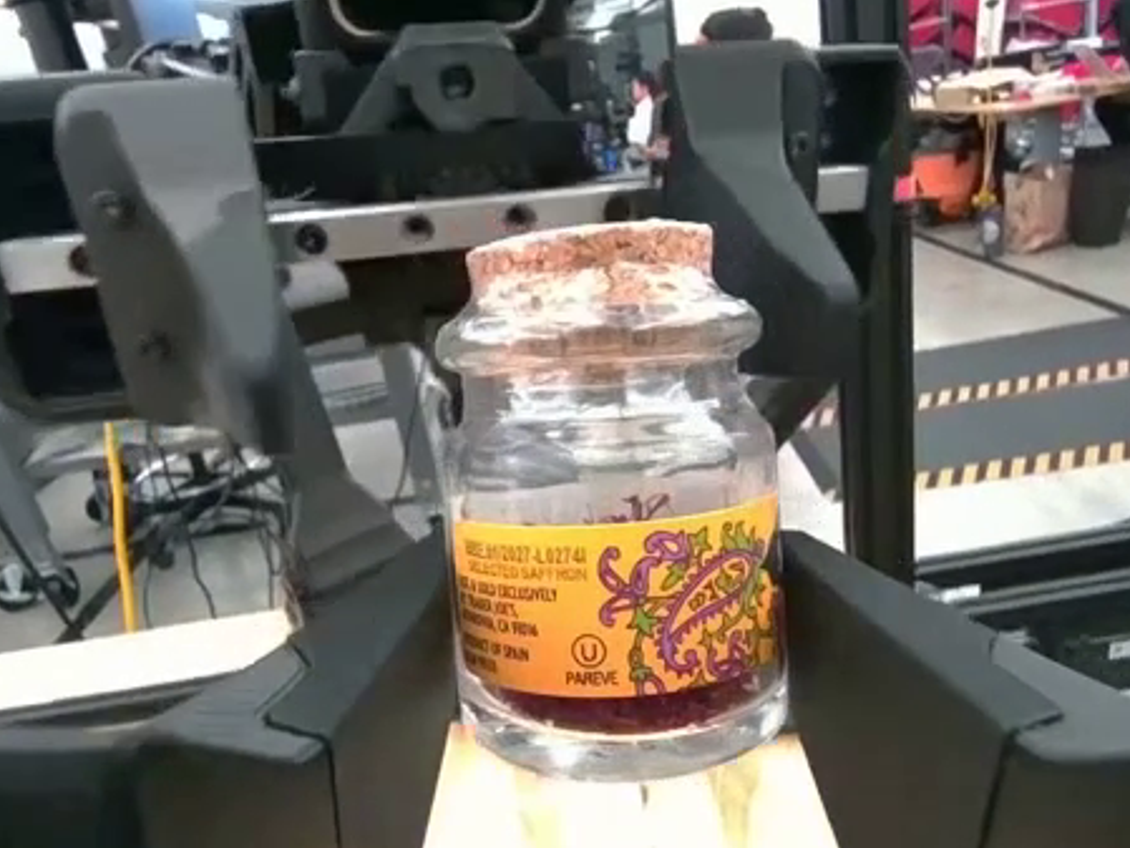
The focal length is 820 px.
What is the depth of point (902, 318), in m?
0.473
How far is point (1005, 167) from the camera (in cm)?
428.8
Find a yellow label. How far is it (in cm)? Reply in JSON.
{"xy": [612, 610], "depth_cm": 8.2}
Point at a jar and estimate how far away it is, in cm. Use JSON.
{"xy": [612, 446], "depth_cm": 8.3}
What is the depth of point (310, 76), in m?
0.165
